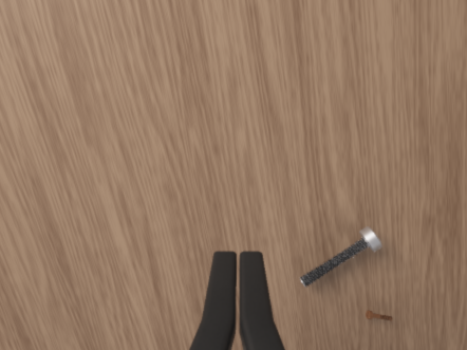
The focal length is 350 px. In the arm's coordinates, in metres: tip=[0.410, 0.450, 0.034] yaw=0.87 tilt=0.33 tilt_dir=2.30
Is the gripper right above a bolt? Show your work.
Bolt: pixel (346, 254)
Where the gripper would land: (232, 195)
Error right in the picture ≈ 0.071 m
Error up in the picture ≈ -0.036 m
Picture right, in the arm's axes = (cos(yaw), sin(yaw)) = (cos(0.87), sin(0.87)) = (0.645, 0.764)
Picture up, in the arm's axes = (-sin(yaw), cos(yaw)) = (-0.764, 0.645)
Move = error right × picture right + error up × picture up = 0.071 × (0.645, 0.764) + (-0.036) × (-0.764, 0.645) = (0.073, 0.031) m
Target = tip + move = (0.410, 0.450) + (0.073, 0.031) = (0.483, 0.481) m
Length of the move = √(0.073² + 0.031²) = 0.079 m
Lined up (within 0.02 m)? 0.079 ≥ 0.02, so no
